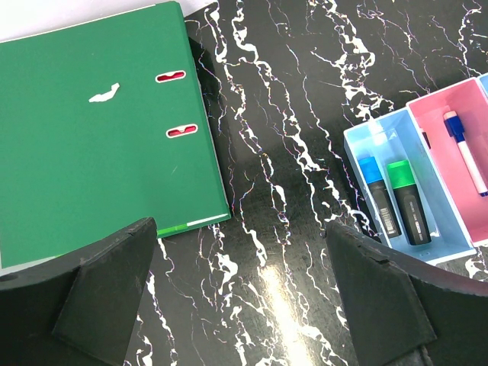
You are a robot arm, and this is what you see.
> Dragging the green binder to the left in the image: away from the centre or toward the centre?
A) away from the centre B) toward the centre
A)
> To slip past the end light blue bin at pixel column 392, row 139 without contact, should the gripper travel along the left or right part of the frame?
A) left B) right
A)
